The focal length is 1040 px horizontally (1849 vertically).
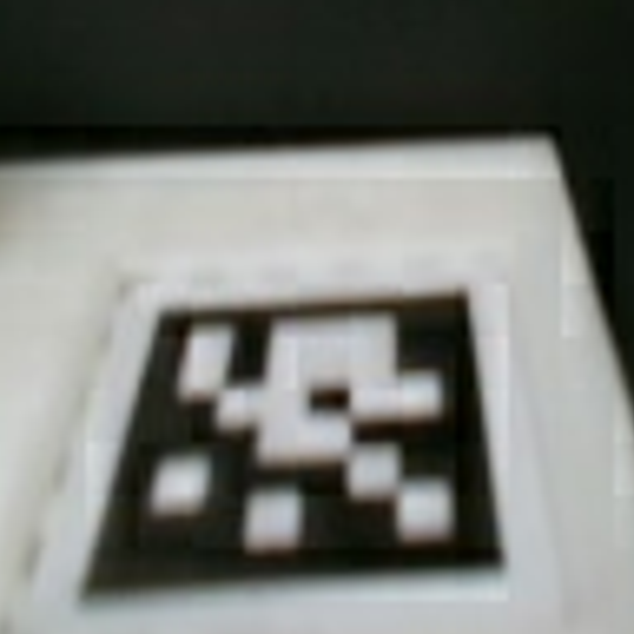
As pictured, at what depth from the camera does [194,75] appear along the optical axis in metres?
0.085

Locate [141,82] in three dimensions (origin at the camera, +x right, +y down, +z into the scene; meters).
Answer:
(-0.014, -0.011, 0.085)

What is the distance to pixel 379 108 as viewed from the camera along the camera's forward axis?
0.084 meters

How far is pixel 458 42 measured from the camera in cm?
8.3

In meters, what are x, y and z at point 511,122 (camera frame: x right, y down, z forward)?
(0.016, -0.009, 0.084)

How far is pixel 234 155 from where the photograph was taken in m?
0.086

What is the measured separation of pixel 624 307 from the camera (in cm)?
8.7

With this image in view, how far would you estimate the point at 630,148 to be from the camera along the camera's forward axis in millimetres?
84

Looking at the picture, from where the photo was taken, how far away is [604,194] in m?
0.085

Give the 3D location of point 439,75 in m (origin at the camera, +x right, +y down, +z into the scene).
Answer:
(0.010, -0.011, 0.083)

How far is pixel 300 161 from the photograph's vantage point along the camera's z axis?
0.281 feet

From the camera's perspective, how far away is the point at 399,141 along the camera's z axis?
8.5 centimetres
